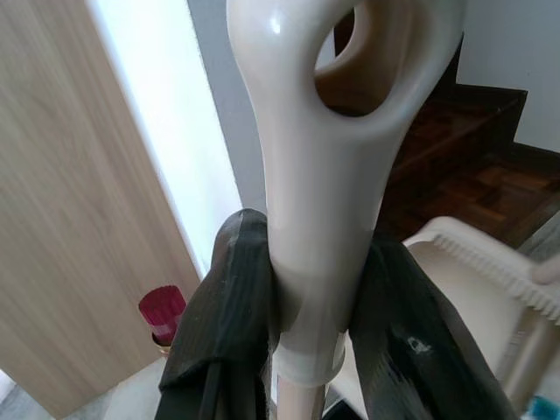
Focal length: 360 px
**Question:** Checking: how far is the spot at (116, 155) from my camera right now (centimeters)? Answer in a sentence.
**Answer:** The z-distance from the camera to the spot at (116, 155) is 73.2 cm.

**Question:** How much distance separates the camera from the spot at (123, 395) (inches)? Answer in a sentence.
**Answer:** The spot at (123, 395) has a depth from the camera of 36.7 in.

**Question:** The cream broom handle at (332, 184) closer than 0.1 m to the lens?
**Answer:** yep

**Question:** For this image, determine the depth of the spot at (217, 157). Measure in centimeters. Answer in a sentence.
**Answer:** In this image, the depth of the spot at (217, 157) is roughly 38.0 cm.

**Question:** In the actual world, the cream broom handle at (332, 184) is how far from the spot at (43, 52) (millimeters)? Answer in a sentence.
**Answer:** The direct distance between the cream broom handle at (332, 184) and the spot at (43, 52) works out to 730 mm.

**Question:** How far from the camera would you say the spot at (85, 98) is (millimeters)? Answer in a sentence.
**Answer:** Looking through the camera, the spot at (85, 98) is about 664 mm away.

